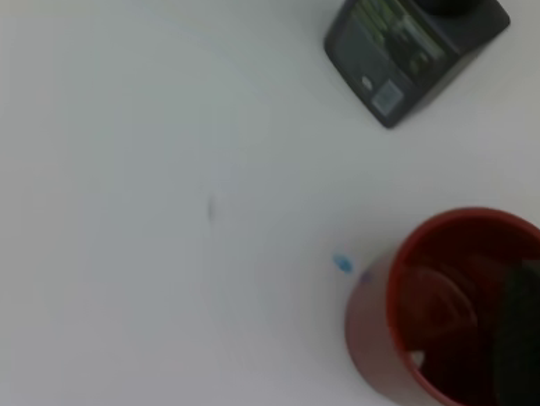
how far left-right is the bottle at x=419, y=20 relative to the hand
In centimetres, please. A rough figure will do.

right: 8

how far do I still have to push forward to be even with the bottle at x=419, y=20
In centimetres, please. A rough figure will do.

24

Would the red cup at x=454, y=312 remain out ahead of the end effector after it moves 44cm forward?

No.

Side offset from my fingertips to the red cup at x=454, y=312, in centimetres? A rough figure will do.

right: 11

